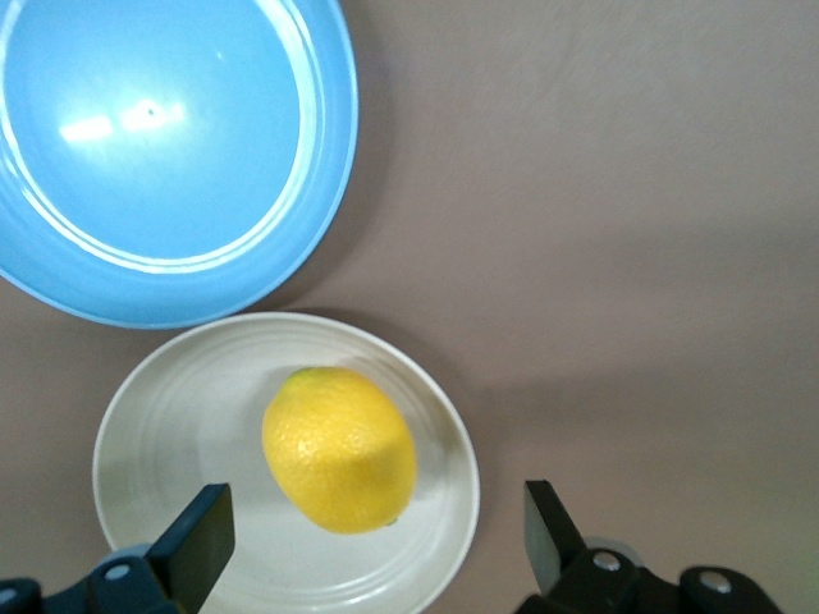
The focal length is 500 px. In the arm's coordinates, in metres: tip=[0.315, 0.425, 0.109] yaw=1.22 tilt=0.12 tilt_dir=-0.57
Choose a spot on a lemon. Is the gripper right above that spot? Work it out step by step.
Lemon: at (337, 438)
Where the gripper would land: (392, 396)
Offset right in the image ≈ -0.023 m
Offset up in the image ≈ -0.008 m
Image right, in the arm's axes = (cos(yaw), sin(yaw)) = (cos(1.22), sin(1.22)) = (0.344, 0.939)
Image up, in the arm's axes = (-sin(yaw), cos(yaw)) = (-0.939, 0.344)
Move = offset right × image right + offset up × image up = -0.023 × (0.344, 0.939) + (-0.008) × (-0.939, 0.344) = (0.000, -0.024) m
Target = tip + move = (0.315, 0.425) + (0.000, -0.024) = (0.315, 0.401) m
Distance to move = √(0.000² + (-0.024)²) = 0.024 m
Lined up (within 0.02 m)? 0.024 ≥ 0.02, so no
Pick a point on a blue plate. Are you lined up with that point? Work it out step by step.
Blue plate: at (177, 140)
Where the gripper would land: (392, 396)
Offset right in the image ≈ -0.098 m
Offset up in the image ≈ 0.121 m
Image right, in the arm's axes = (cos(yaw), sin(yaw)) = (cos(1.22), sin(1.22)) = (0.344, 0.939)
Image up, in the arm's axes = (-sin(yaw), cos(yaw)) = (-0.939, 0.344)
Move = offset right × image right + offset up × image up = -0.098 × (0.344, 0.939) + 0.121 × (-0.939, 0.344) = (-0.147, -0.050) m
Target = tip + move = (0.315, 0.425) + (-0.147, -0.050) = (0.168, 0.375) m
Distance to move = √((-0.147)² + (-0.050)²) = 0.155 m
Lined up (within 0.02 m)? 0.155 ≥ 0.02, so no
